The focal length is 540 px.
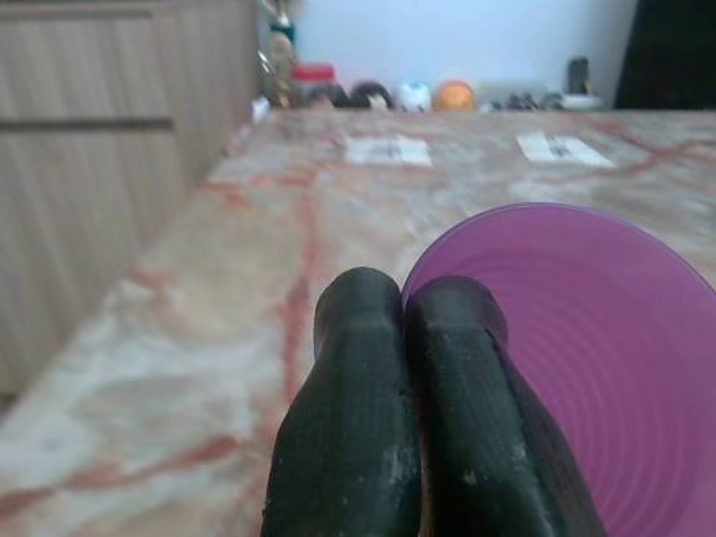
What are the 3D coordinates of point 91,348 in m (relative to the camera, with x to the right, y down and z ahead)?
(-0.165, 0.050, 0.329)

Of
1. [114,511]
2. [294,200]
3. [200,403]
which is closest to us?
[114,511]

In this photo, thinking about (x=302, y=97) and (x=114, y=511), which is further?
(x=302, y=97)

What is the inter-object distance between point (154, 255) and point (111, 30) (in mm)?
534

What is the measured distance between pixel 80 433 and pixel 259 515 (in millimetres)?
108

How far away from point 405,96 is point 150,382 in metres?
1.12

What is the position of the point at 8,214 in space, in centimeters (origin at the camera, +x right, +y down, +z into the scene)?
(-63.1, -9.7, 96.4)

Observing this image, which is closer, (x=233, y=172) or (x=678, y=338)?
(x=678, y=338)

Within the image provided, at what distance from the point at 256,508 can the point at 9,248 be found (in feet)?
3.27

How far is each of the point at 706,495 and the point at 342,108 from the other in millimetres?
1227

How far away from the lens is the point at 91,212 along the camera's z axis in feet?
3.12

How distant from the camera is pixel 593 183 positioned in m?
0.57

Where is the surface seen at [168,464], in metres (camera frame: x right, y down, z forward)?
(-0.089, 0.092, 0.249)

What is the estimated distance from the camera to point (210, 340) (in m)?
0.33

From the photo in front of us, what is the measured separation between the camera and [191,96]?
2.976ft

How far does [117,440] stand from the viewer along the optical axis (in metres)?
0.26

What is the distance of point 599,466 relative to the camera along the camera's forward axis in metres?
0.12

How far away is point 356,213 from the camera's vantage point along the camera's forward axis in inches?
19.74

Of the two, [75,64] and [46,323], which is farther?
[46,323]

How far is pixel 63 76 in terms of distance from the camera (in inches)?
32.75

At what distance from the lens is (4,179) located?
3.043 ft

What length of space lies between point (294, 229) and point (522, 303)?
36.1 centimetres

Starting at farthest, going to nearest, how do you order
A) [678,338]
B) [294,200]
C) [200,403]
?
[294,200] > [200,403] > [678,338]
